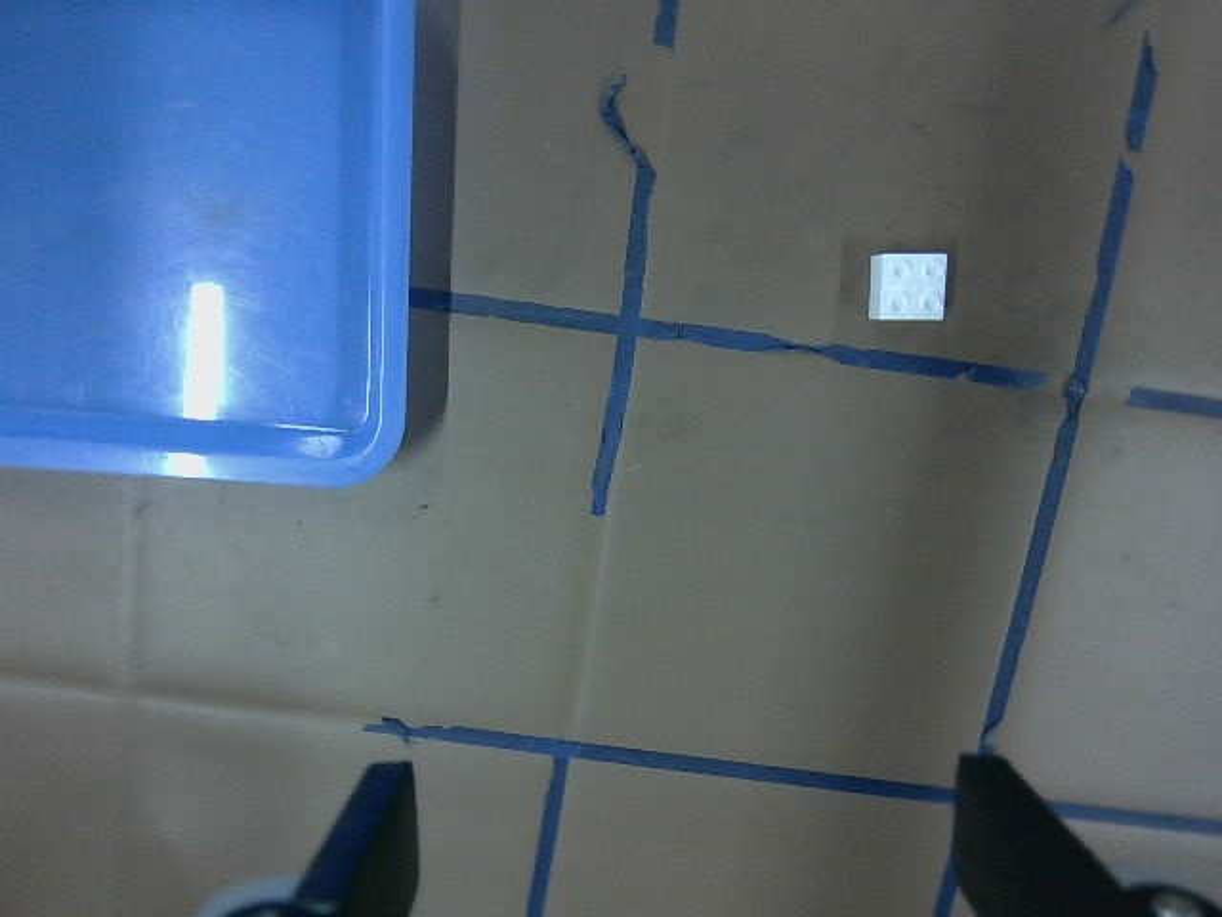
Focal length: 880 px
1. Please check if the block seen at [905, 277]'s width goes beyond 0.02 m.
yep
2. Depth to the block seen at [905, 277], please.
approx. 43.1 cm
